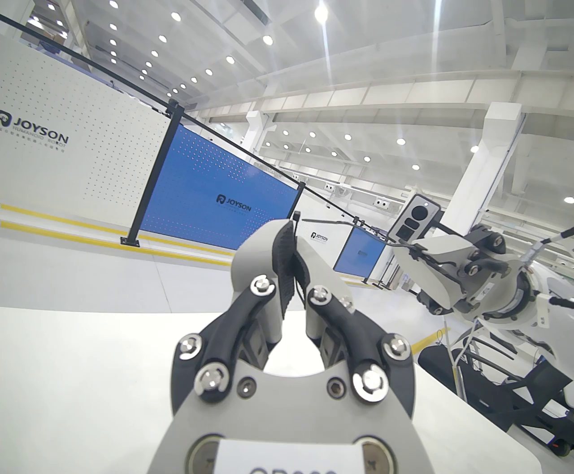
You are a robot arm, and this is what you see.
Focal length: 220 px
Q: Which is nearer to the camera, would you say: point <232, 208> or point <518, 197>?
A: point <232, 208>
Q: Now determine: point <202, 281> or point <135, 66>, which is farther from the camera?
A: point <135, 66>
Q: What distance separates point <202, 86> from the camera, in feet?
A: 20.2 feet
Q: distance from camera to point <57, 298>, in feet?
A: 3.2 feet
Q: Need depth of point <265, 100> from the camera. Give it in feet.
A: 19.4 feet
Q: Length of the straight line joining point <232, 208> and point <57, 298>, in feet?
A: 4.8 feet
